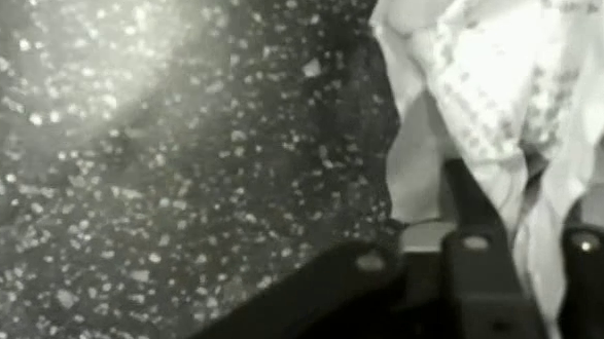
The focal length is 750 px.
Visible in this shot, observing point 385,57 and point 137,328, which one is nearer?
point 385,57

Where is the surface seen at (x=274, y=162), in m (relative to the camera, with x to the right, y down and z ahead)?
(-0.006, -0.002, 0.174)

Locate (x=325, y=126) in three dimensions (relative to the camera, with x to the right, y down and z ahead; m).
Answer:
(0.005, -0.010, 0.169)

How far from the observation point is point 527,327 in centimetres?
9.3

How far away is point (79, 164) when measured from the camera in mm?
176

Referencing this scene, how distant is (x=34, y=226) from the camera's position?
183 mm

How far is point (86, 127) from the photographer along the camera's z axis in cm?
17.2

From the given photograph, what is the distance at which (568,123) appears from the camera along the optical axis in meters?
0.14

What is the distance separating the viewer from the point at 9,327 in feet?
0.64

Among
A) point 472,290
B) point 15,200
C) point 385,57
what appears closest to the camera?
point 472,290

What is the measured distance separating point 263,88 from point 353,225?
0.04 m

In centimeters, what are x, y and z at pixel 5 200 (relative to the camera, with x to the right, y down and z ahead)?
(-6.8, 0.7, 18.0)

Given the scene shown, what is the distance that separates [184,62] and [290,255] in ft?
0.17

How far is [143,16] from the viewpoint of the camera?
16.1cm

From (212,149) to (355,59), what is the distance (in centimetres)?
3.9

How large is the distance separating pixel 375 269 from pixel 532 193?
0.154ft

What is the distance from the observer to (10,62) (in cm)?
16.7

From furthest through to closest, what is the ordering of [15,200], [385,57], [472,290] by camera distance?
[15,200] > [385,57] > [472,290]

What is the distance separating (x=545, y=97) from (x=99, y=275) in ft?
0.37

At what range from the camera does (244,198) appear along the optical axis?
0.582 feet

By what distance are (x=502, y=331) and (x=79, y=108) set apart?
112mm

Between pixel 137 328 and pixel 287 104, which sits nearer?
pixel 287 104

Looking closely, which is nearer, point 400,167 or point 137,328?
point 400,167
